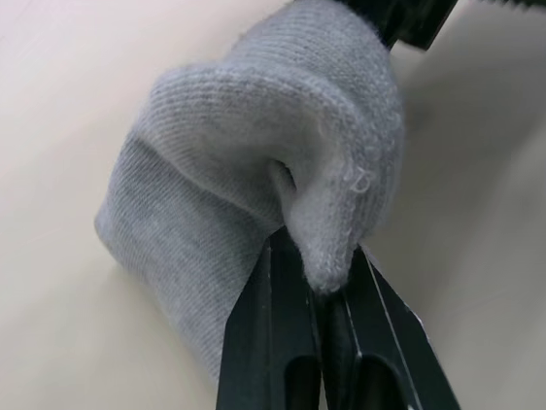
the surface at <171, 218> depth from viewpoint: 4 in
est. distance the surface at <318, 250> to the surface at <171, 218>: 2 in
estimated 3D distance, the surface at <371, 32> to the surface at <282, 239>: 2 in
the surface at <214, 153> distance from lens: 3 in
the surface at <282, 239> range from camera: 3 in
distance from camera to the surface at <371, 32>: 3 in
